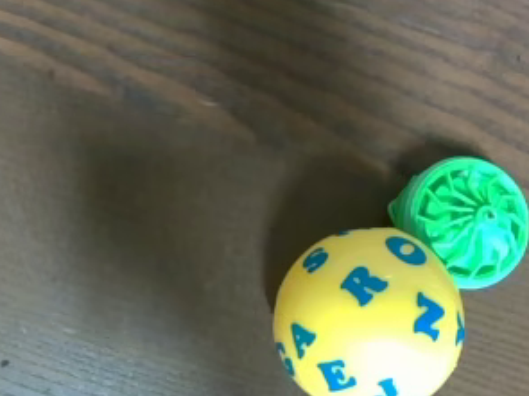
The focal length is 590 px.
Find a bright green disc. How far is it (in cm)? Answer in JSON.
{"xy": [459, 206], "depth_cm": 21.9}
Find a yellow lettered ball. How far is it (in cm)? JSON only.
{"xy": [368, 301], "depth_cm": 18.1}
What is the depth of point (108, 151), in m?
0.24
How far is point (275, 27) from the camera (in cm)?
24.9
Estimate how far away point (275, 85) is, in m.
0.25
